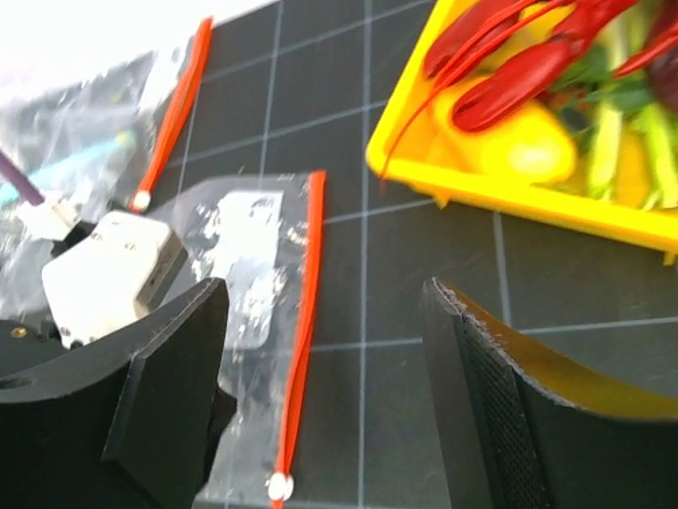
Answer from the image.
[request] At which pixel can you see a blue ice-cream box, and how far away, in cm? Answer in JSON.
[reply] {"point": null, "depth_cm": null}
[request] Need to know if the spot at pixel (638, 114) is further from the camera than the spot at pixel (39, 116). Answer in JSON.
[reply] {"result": false}
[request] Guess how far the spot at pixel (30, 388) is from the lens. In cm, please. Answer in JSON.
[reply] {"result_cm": 7.2}
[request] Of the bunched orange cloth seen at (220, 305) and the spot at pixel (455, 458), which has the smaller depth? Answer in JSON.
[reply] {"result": null}
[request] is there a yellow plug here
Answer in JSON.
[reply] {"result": false}
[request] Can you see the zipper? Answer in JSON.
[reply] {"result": true}
